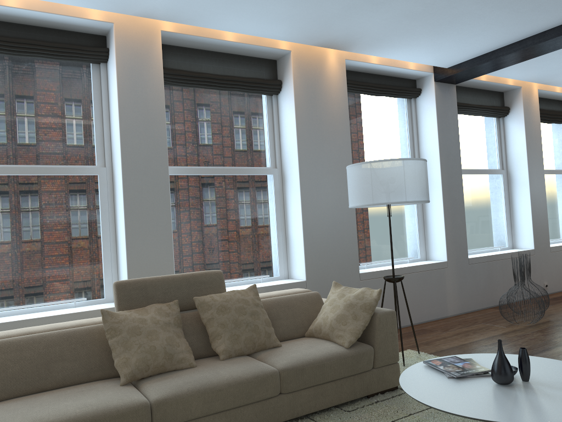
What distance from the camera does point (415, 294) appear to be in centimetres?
565

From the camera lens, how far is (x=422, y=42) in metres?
4.93

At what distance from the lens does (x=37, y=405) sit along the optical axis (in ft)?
8.30

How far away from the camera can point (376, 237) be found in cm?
583

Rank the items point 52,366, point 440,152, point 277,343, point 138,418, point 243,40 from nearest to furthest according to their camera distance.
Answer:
1. point 138,418
2. point 52,366
3. point 277,343
4. point 243,40
5. point 440,152

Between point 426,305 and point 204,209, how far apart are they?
2882 millimetres

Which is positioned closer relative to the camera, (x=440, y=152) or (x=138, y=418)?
(x=138, y=418)

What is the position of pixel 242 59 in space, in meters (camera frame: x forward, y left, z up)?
(4.97, 0.39, 1.54)

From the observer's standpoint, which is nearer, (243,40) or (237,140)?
(243,40)

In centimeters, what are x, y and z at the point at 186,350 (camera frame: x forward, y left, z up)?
(308, 60, -88)

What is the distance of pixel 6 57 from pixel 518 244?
22.1 ft

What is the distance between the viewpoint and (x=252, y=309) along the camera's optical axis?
3.41 meters

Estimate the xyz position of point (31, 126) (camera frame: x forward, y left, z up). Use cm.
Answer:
(400, 205, 70)

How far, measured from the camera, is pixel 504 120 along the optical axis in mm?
7234

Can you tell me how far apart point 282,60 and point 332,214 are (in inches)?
66.3

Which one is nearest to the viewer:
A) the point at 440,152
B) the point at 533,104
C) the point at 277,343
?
the point at 277,343

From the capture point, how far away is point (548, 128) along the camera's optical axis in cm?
792

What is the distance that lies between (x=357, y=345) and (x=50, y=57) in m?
3.36

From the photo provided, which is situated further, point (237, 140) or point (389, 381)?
point (237, 140)

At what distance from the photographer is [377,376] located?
3.37 m

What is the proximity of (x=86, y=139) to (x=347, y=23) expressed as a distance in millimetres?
2507

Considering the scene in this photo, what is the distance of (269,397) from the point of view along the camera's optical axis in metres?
2.92

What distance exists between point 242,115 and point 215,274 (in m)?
2.05
